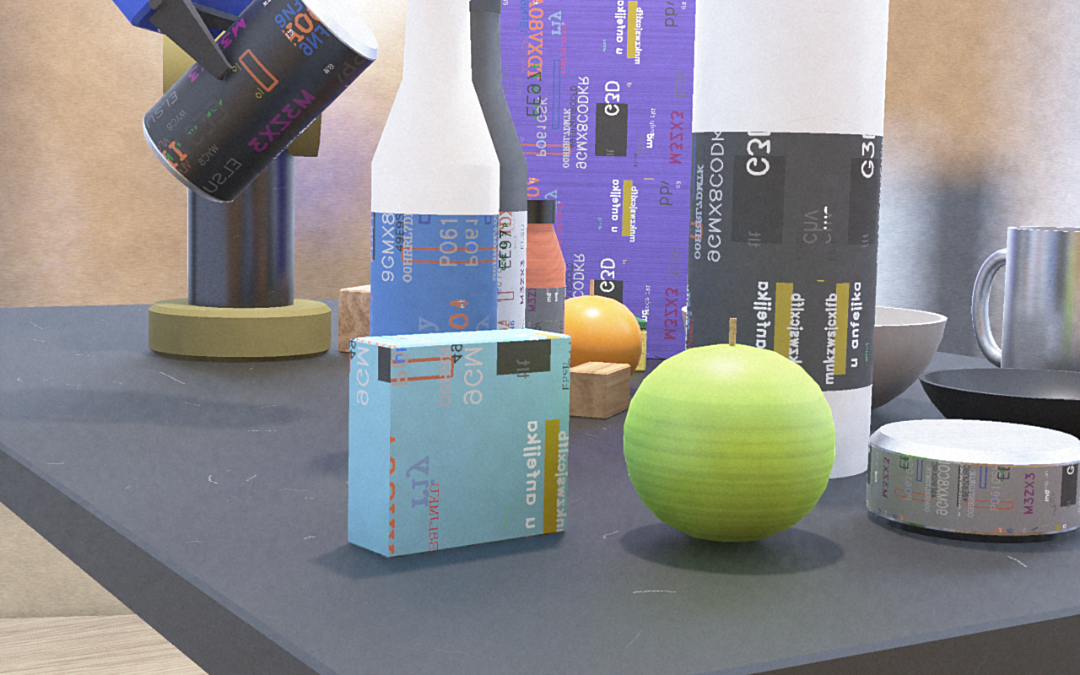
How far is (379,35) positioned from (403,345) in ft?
9.16

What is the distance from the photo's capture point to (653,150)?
1151mm

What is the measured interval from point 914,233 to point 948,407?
279.8 cm

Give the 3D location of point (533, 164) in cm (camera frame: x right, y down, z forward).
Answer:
(-0.5, -12.5, 115.4)

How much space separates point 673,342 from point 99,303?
2274 millimetres

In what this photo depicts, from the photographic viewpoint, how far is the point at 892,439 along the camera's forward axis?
0.63 m

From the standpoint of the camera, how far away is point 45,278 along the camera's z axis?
3.19 meters

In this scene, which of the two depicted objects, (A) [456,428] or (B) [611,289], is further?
(B) [611,289]

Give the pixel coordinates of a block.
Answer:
(599, 390)

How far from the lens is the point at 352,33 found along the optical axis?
836 millimetres

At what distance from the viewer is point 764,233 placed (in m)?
0.71

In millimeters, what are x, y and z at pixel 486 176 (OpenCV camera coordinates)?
(-25, -74, 736)

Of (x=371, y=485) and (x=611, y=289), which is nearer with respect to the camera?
(x=371, y=485)

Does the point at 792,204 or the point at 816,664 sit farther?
the point at 792,204

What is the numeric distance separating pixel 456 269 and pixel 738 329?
0.13 meters

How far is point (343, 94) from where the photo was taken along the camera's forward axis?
128.42 inches

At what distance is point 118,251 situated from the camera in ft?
10.54

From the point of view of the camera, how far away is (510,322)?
0.81 m
